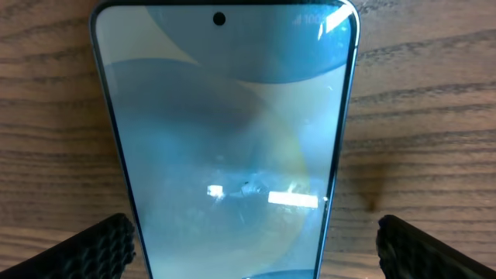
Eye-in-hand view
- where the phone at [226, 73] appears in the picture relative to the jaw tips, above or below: above
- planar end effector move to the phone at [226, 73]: left by 5 millimetres, up by 58 millimetres
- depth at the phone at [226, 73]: 70 millimetres
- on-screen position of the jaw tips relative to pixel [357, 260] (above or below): above
